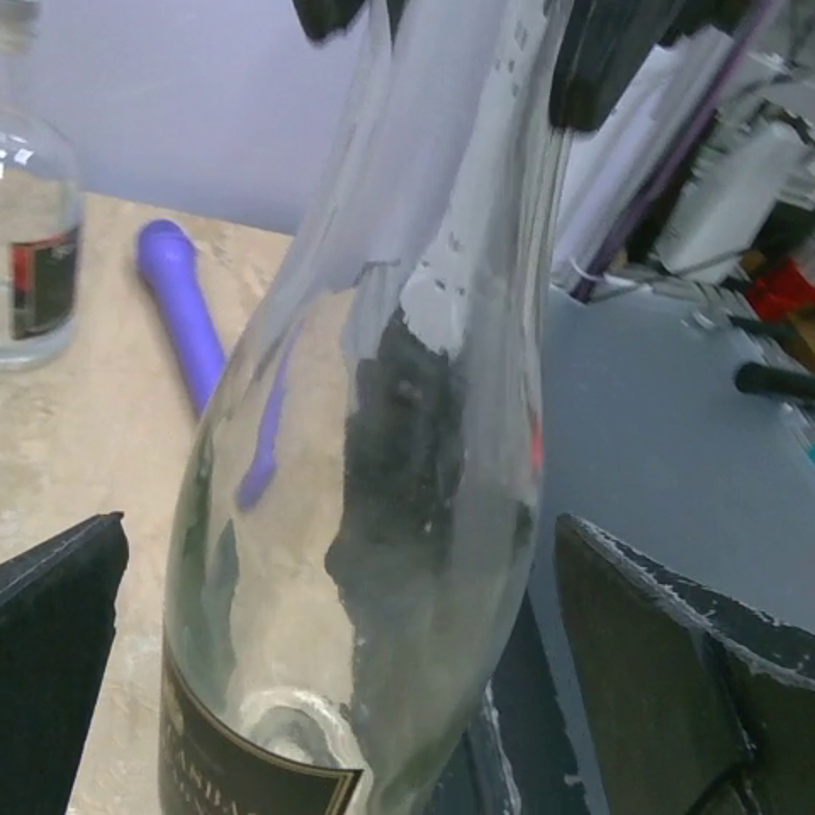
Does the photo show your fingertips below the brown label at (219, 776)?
No
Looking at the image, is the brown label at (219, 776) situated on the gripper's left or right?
Left
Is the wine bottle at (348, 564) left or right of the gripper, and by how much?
3mm right
